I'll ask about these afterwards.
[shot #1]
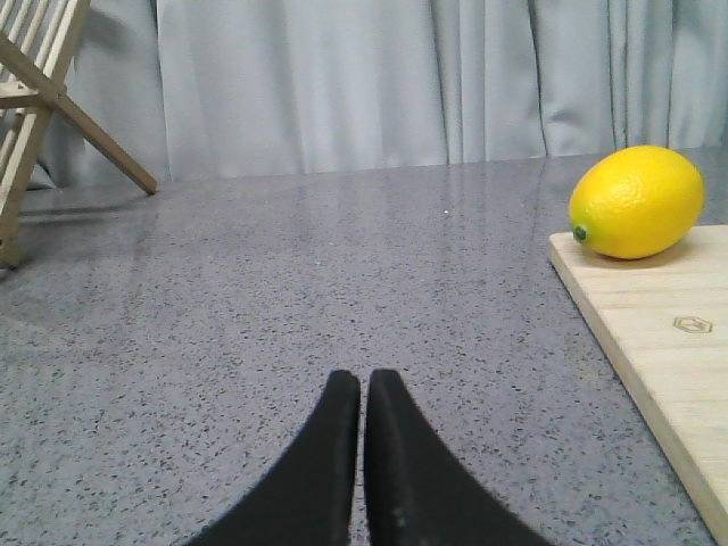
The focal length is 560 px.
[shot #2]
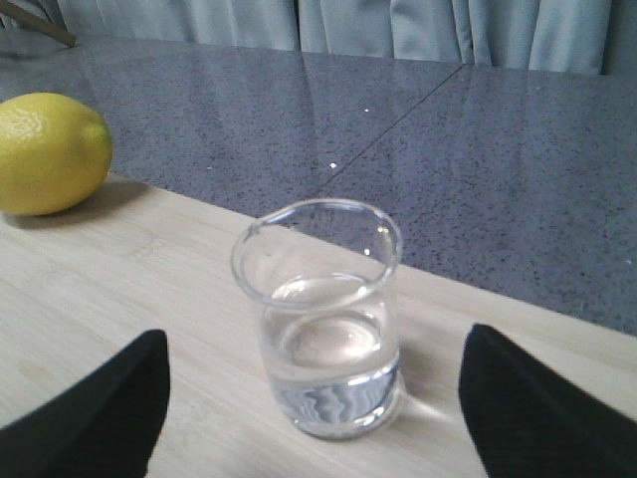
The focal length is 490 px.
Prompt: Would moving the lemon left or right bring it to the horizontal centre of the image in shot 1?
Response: Left

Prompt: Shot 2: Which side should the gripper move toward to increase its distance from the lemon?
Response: Right

